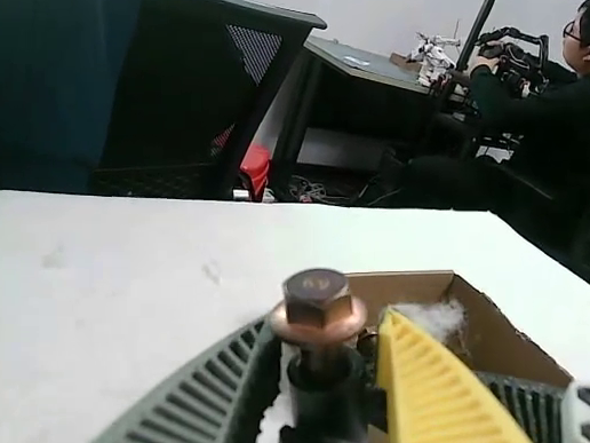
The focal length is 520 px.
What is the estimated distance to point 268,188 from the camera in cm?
193.7

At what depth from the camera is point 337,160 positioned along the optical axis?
210.2 centimetres

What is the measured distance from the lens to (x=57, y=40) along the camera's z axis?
0.419 m

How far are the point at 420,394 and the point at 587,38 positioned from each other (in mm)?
1473

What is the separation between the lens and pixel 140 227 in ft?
1.449

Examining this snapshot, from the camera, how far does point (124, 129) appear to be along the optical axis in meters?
0.591

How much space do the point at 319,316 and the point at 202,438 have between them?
0.036 m

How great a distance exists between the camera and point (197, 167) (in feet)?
2.371

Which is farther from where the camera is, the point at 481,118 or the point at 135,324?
the point at 481,118

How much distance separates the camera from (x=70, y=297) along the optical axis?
34.4 centimetres

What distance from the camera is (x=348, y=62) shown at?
169.2 cm

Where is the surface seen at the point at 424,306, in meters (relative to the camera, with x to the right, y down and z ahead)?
(0.105, 0.068, 0.412)

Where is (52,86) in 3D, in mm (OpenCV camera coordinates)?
(-198, -110, 430)

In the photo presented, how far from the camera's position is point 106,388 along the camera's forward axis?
0.942 ft

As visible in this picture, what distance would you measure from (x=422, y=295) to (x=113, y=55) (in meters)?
0.332

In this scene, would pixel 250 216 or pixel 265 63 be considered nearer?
pixel 250 216

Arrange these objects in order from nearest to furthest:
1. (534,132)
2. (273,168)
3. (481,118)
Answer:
(534,132) → (481,118) → (273,168)

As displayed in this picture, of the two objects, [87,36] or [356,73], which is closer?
[87,36]

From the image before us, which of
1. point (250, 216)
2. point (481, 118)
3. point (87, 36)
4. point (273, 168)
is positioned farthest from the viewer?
point (273, 168)

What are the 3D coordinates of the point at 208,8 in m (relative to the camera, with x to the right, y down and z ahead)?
(-0.086, -0.212, 0.517)

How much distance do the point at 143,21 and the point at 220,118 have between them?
189 mm

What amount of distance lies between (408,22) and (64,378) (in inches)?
82.52

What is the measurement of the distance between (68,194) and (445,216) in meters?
0.443
